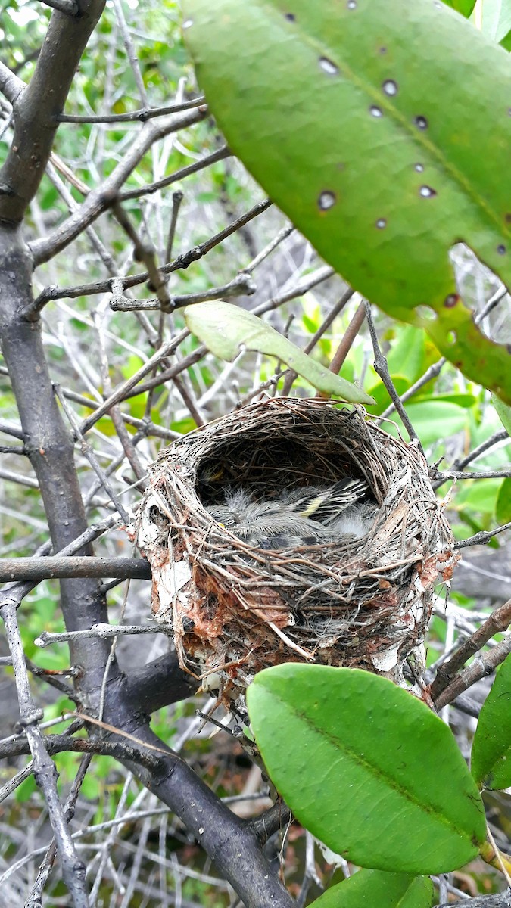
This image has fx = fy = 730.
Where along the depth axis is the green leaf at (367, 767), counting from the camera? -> The green leaf at (367, 767) has a depth from the camera of 15.8 centimeters.
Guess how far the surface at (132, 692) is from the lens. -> Seen from the camera, the surface at (132, 692) lies at a depth of 23.3 centimeters.
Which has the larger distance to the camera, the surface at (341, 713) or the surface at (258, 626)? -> In this photo, of the surface at (341, 713) and the surface at (258, 626), the more distant one is the surface at (258, 626).
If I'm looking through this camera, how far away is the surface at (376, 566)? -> The distance from the camera to the surface at (376, 566) is 22.8 centimeters.
